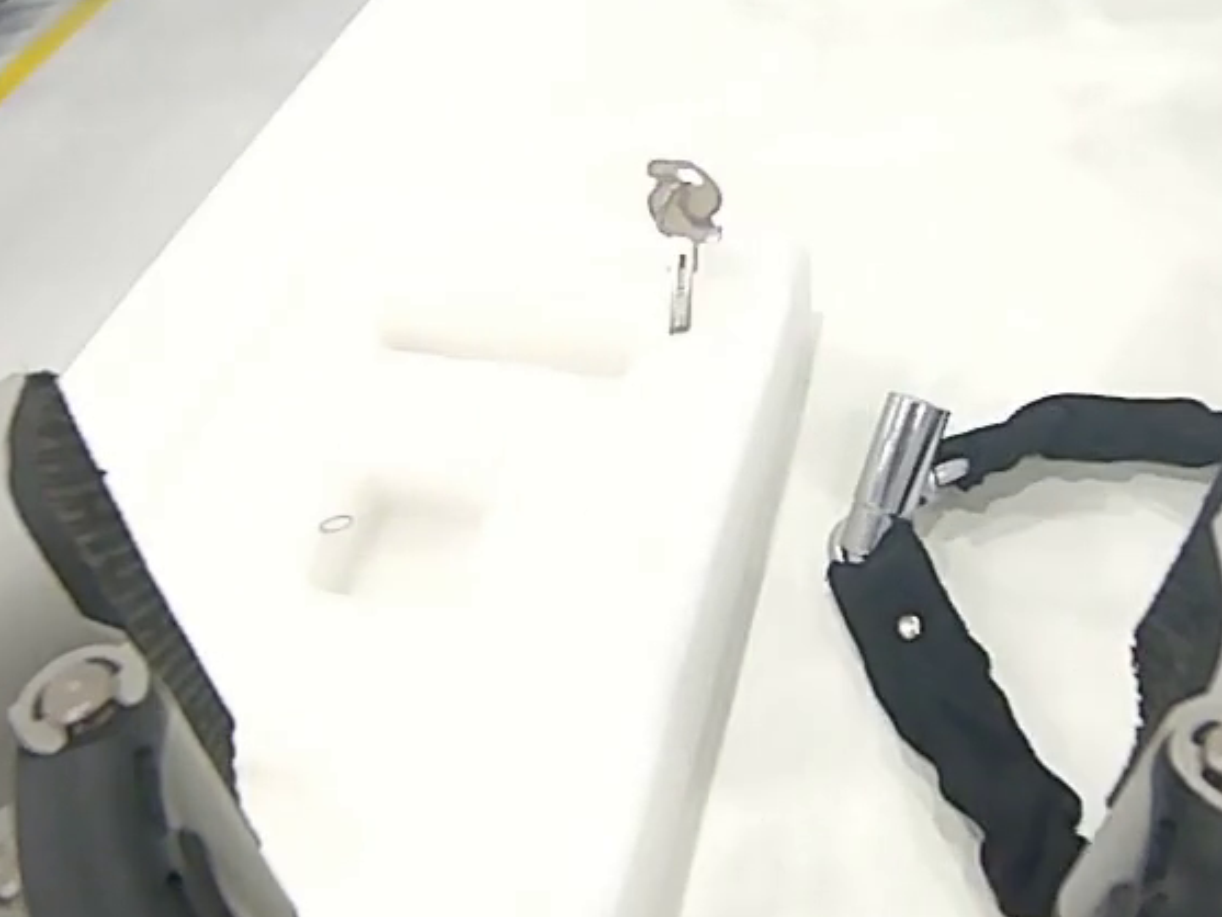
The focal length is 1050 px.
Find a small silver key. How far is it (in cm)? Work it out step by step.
Location: (683, 200)
Endpoints: (683, 162), (692, 322)
Span in pixels = sqrt((692 - 683)^2 + (322 - 162)^2) = 160 px
Physical span ≈ 5.4 cm
Distance from the camera = focal length * physical span / span in pixels = 1050 * 5.4 / 160 = 35.4 cm
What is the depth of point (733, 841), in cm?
28.5
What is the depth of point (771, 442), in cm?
34.8
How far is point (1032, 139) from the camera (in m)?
0.459
